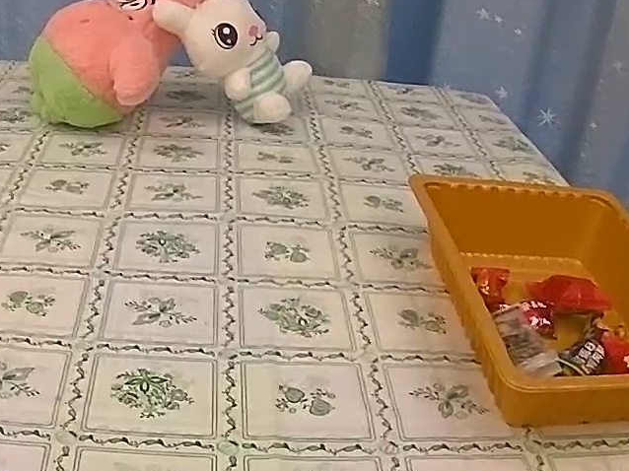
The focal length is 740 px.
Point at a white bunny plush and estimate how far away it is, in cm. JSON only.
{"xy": [233, 48], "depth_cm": 75.6}
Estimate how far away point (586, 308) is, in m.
0.554
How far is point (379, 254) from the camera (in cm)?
62.8
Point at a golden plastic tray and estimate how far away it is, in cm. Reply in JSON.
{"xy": [533, 231], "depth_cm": 64.2}
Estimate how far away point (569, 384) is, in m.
0.419
